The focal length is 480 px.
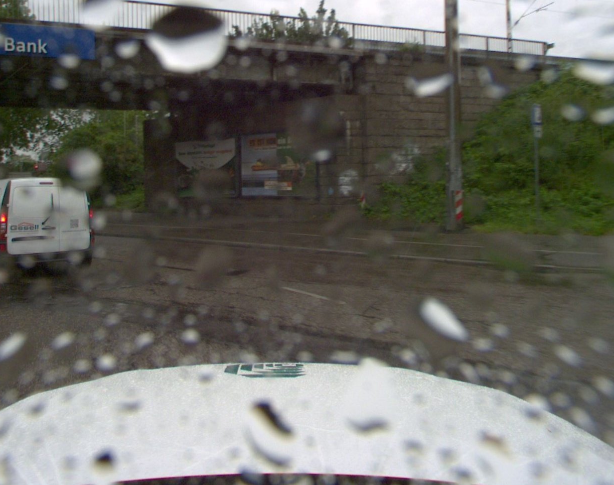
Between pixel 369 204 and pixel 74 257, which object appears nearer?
pixel 74 257

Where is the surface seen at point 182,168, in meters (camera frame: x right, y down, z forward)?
(-5.98, -3.46, 22.07)

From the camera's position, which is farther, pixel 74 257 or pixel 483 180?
pixel 483 180

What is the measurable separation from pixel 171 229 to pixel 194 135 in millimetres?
7276

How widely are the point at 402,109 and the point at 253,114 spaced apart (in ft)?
19.8

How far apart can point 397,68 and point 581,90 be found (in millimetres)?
7222

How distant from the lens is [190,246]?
12.6 metres

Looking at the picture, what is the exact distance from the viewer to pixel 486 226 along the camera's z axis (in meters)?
14.5

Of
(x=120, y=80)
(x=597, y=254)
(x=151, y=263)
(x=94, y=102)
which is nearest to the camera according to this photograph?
(x=151, y=263)

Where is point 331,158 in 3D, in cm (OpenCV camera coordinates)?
(86, -317, 1830)

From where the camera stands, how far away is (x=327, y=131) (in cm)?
1823

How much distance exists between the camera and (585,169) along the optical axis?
1592 cm

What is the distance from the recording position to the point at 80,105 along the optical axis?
21.5 meters

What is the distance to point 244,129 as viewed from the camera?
2018 centimetres

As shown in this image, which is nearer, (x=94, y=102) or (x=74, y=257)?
(x=74, y=257)

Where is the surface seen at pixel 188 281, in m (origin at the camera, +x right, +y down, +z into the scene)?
(-1.98, 0.61, 7.87)

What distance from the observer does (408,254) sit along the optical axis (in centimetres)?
1108

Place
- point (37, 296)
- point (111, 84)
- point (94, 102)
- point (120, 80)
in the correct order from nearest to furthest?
point (37, 296)
point (111, 84)
point (120, 80)
point (94, 102)

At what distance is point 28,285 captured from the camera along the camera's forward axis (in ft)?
25.1

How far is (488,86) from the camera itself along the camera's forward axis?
20.4 metres

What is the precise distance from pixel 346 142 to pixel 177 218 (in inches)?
302

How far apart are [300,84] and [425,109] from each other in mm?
5142

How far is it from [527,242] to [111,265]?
9486 millimetres
